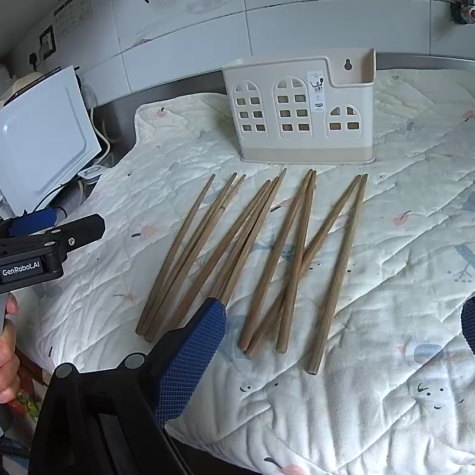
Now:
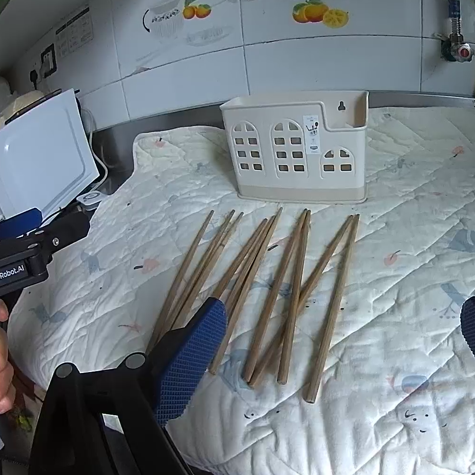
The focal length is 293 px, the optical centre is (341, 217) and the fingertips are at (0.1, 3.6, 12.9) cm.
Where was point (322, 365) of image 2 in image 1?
[326, 332]
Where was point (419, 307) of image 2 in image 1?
[432, 269]
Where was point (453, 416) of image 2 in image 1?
[470, 391]
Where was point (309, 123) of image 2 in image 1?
[314, 79]
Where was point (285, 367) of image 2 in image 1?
[286, 334]
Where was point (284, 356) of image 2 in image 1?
[284, 322]
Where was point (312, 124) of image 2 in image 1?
[316, 80]
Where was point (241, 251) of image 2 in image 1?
[242, 213]
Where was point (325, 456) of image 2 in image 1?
[327, 434]
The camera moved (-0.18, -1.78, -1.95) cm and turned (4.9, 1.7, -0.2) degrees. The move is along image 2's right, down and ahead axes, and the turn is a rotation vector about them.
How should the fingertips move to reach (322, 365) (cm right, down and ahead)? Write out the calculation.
Match in image 1: (326, 332)
Lens distortion: too large to triangulate
Depth by eye ~ 20.9 cm
Right of the camera ~ -1.5 cm
Down from the camera ~ 11.6 cm
From the fingertips = (right, down, depth) - fingertips = (-1.5, 11.6, 20.9) - (0.1, 3.6, 12.9) = (-1.6, 8.0, 8.0) cm
Between the fingers? no
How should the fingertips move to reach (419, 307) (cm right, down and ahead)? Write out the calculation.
Match in image 1: (432, 269)
Lens distortion: too large to triangulate
Depth by eye ~ 25.3 cm
Right of the camera ~ 7.2 cm
Down from the camera ~ 8.2 cm
From the fingertips = (right, down, depth) - fingertips = (7.2, 8.2, 25.3) - (0.1, 3.6, 12.9) = (7.1, 4.6, 12.4) cm
Between the fingers? no
